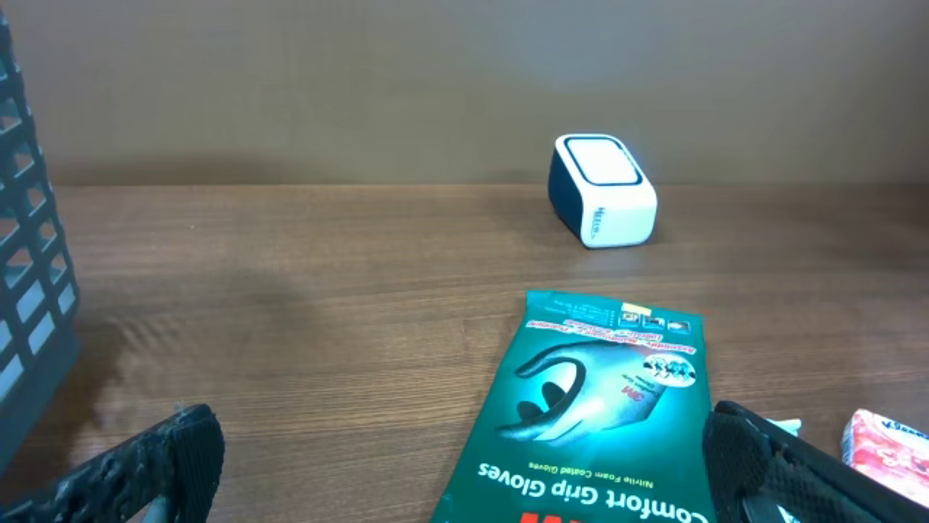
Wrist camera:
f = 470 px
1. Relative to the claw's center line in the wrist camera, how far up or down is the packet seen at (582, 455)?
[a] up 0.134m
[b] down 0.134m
b
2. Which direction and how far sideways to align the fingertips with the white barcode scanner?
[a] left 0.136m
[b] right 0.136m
b
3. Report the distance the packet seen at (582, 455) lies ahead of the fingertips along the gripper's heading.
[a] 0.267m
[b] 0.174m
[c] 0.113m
c
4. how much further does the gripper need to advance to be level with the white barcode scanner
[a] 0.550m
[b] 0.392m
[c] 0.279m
b
